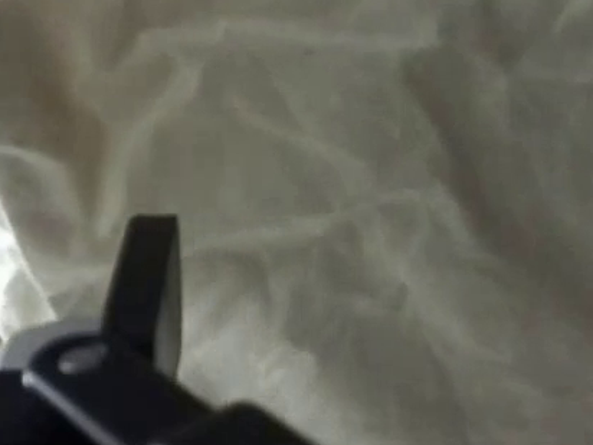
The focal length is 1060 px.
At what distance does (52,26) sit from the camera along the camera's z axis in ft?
0.510

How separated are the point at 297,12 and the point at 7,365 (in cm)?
8.4

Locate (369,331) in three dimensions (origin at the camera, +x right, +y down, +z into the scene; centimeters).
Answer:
(1.3, 1.9, 19.0)

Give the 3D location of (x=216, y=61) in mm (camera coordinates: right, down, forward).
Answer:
(-13, -27, 172)

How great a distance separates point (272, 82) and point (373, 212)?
2.9 cm

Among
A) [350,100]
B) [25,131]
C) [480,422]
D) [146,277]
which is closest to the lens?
[146,277]

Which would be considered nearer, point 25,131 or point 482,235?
point 25,131

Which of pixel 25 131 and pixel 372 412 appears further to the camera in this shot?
pixel 372 412

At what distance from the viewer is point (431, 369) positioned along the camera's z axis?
0.196 meters

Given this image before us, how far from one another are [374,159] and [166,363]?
0.063 meters

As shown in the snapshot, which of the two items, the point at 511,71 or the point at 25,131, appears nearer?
the point at 25,131

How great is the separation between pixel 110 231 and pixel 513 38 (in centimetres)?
8.6

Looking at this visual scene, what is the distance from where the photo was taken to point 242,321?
0.602 feet

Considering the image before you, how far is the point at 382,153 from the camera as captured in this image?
184 millimetres

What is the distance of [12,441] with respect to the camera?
0.113m

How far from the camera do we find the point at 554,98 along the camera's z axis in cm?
20.3

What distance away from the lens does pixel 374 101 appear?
7.19 inches

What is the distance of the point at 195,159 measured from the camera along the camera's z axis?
17.2 cm

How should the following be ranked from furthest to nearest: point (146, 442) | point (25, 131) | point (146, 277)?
point (25, 131)
point (146, 277)
point (146, 442)

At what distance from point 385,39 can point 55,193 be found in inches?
2.51

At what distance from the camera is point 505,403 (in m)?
0.204

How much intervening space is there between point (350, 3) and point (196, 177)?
0.042 meters

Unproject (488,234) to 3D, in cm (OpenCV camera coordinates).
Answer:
(3.5, 0.2, 19.5)
